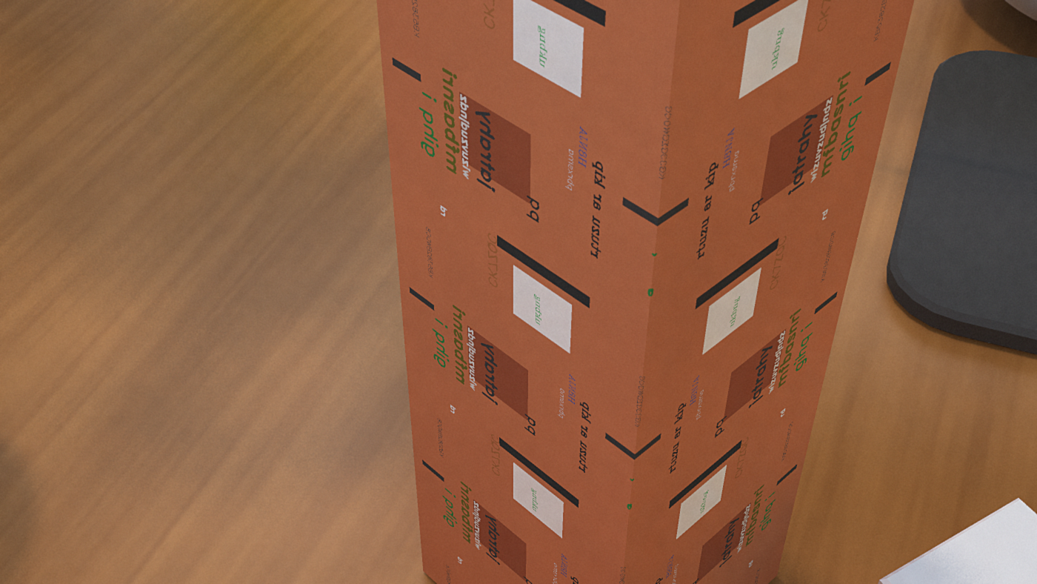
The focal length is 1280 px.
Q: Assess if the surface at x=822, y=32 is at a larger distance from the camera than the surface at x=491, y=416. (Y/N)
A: N.
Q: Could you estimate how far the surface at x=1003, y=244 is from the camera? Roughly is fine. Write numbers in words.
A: Seventeen inches.
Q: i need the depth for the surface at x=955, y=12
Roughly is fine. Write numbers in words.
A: Twenty-two inches.
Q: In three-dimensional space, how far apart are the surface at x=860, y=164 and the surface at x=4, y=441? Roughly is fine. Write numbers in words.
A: Eleven inches.
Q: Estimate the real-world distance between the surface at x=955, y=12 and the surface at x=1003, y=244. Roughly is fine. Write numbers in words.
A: Seven inches.
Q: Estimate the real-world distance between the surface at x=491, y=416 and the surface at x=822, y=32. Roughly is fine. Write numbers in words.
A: Four inches.
